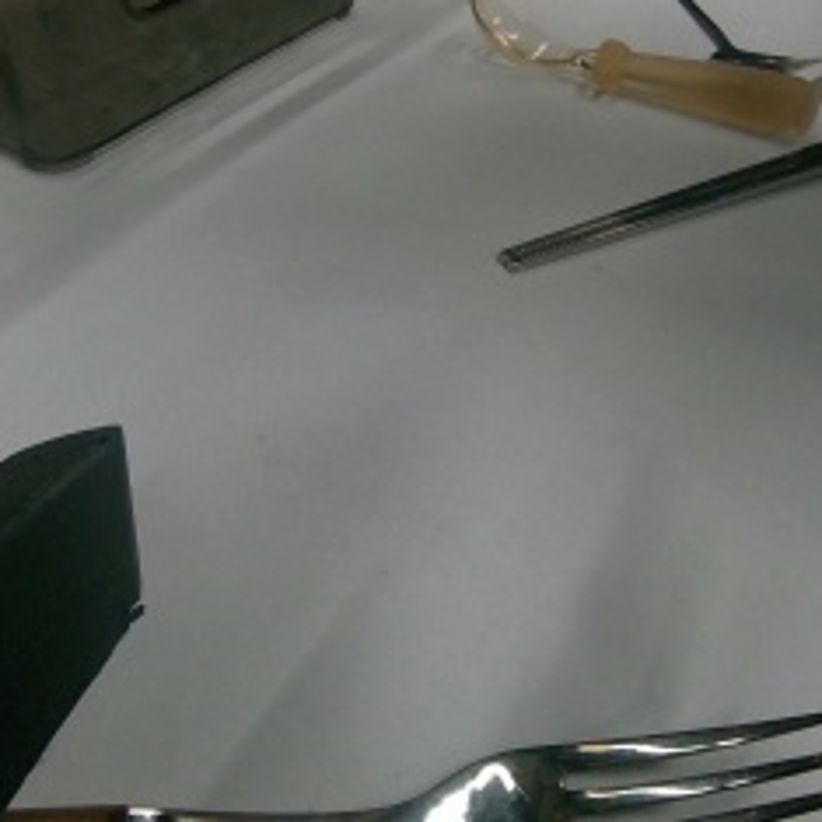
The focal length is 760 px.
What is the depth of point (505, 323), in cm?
18.6
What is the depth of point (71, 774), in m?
0.112
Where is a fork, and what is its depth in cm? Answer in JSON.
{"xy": [508, 788], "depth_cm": 11.6}
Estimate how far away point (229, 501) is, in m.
0.146
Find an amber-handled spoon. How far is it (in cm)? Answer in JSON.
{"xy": [753, 99], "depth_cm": 25.9}
